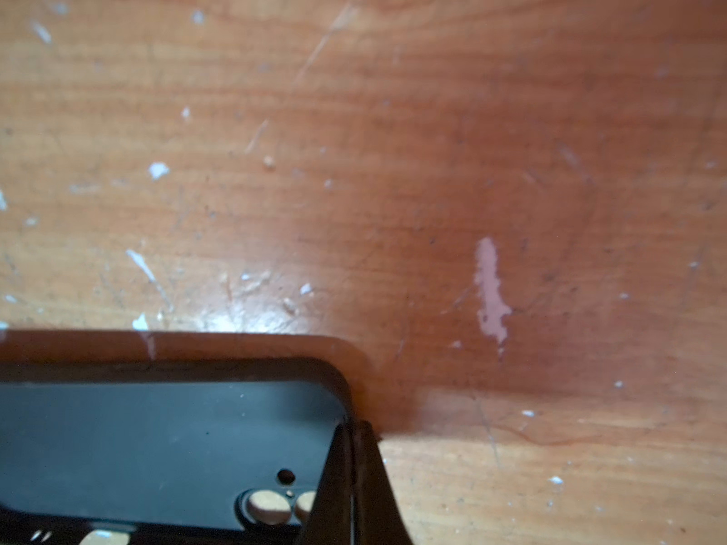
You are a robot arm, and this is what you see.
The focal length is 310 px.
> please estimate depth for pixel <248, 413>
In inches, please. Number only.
3.6
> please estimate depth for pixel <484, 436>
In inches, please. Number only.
3.9
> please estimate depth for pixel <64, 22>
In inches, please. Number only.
2.6
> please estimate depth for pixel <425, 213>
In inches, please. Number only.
3.0
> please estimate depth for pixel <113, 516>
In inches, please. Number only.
4.6
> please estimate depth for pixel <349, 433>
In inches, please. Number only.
3.4
